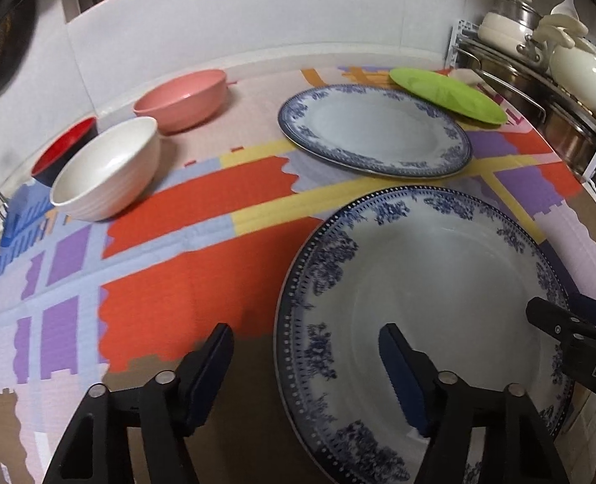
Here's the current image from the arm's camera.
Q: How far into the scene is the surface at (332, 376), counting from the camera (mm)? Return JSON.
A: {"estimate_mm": 106}
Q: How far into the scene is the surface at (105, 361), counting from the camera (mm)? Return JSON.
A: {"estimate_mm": 118}
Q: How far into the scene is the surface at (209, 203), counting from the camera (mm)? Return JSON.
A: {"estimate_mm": 192}
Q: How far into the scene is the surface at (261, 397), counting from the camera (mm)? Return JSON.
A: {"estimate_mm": 110}
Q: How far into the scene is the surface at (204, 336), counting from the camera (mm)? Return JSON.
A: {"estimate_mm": 130}
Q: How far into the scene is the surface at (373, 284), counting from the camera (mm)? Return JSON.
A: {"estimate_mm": 138}
